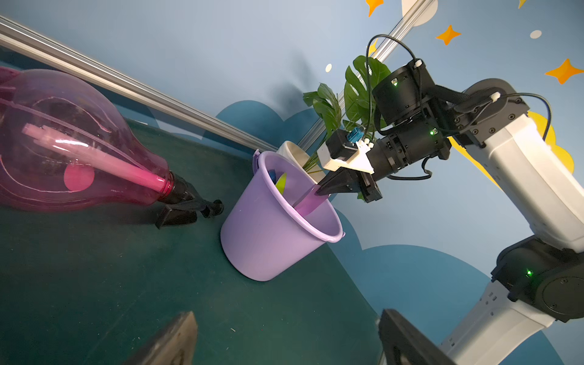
- Tell me the distance from the viewpoint to the spot at 95,259. Answer in cm.
= 24.4
- What is the depth value of the spot at 218,175 in cm?
= 53.5
- What is the distance between the spot at 501,99 and the spot at 95,259, measured point to point in cm?
= 52.3
- What is the direct line distance between the spot at 118,168 and the spot at 391,93 in cm?
= 37.4
- what's the real distance the spot at 218,175 to the spot at 523,135
Answer in cm.
= 55.3
